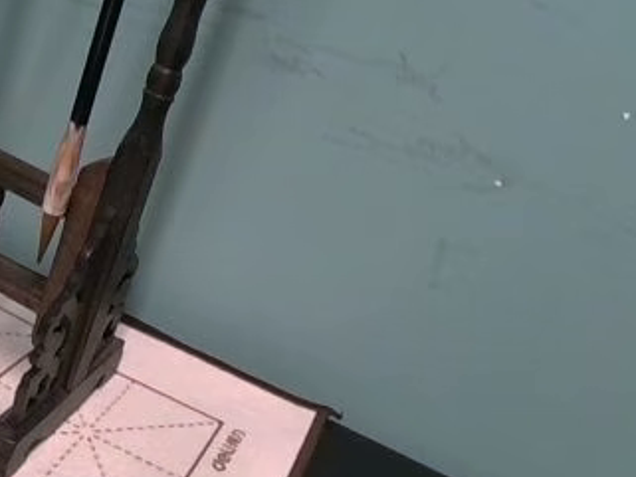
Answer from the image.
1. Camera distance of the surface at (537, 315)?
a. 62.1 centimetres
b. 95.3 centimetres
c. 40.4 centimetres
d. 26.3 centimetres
c.
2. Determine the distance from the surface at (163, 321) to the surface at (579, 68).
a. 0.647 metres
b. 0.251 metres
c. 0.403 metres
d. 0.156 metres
b.
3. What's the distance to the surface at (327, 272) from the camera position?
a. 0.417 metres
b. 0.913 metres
a.
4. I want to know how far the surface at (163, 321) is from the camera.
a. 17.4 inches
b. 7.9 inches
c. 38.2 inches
a.
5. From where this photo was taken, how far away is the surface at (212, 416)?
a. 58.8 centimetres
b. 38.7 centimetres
b.
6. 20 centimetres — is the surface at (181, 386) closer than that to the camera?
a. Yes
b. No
b.
